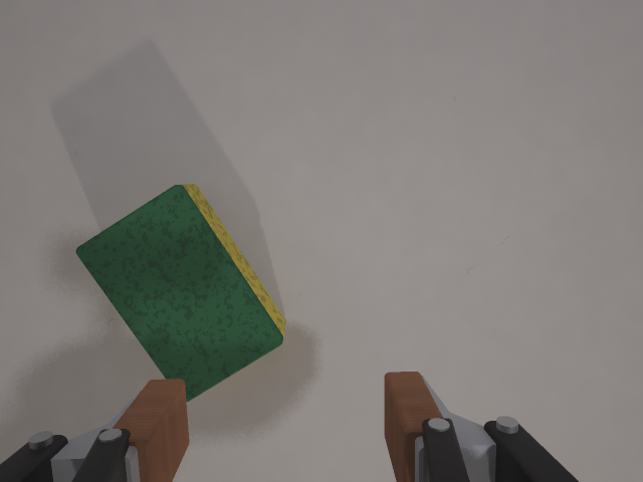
Operator: How far back from the lens is the sponge at (185,289) in inches?
Robot: 8.6
Operator: How far from the camera would you say the surface at (149,335) is in inches?
Robot: 8.8
Operator: Camera-to-surface at (609,0) range in inches?
Robot: 9.3
Operator: Going by depth from the camera, is the surface at (256,312) the nearer one relative to the surface at (99,357)? Return a boolean.
Robot: True
Operator: Estimate depth: the surface at (594,347). Give it in inches.
Robot: 10.3
Operator: So how far away from us is the surface at (261,273) in this picture in inches?
Robot: 9.9
